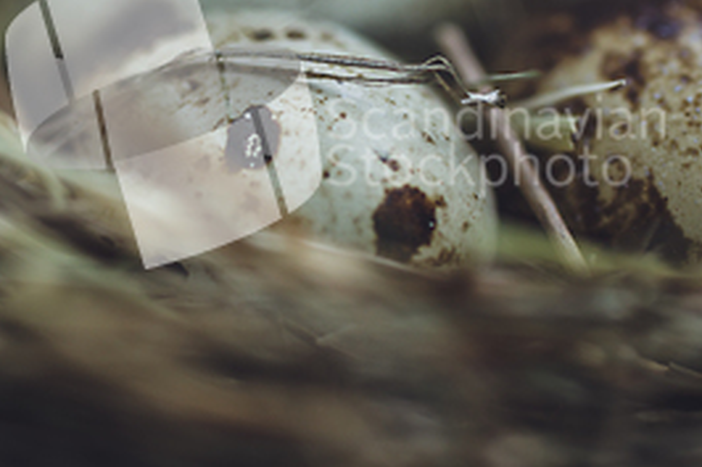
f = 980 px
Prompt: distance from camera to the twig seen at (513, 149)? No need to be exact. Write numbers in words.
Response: Six centimetres

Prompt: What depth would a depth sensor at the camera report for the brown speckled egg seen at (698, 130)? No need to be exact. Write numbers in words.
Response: Six centimetres

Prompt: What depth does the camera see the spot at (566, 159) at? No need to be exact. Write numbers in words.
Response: Seven centimetres

